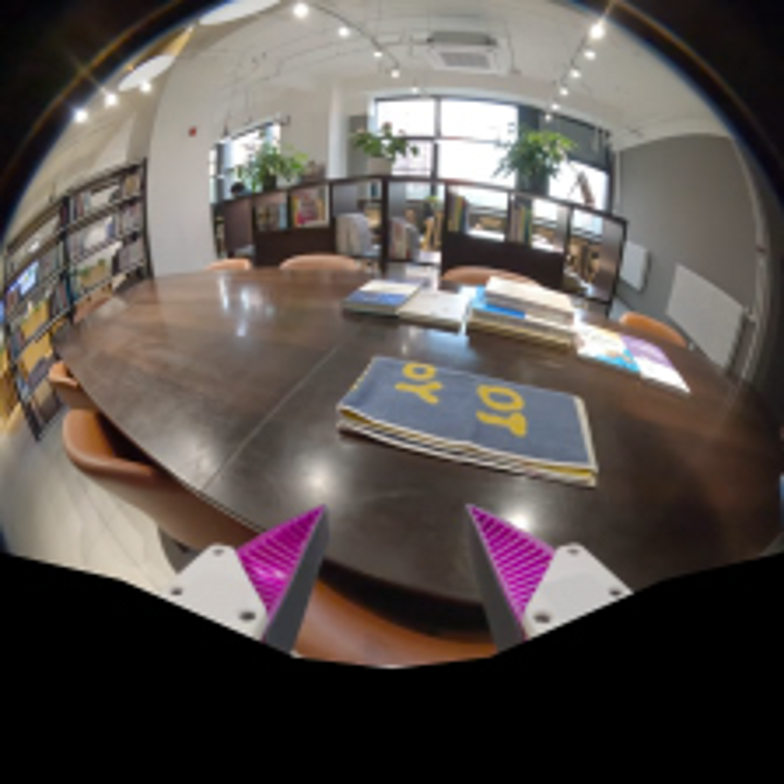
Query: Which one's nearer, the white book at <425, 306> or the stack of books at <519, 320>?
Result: The stack of books
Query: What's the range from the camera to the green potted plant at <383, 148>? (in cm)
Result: 162.0cm
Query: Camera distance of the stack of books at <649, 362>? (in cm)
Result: 58.5cm
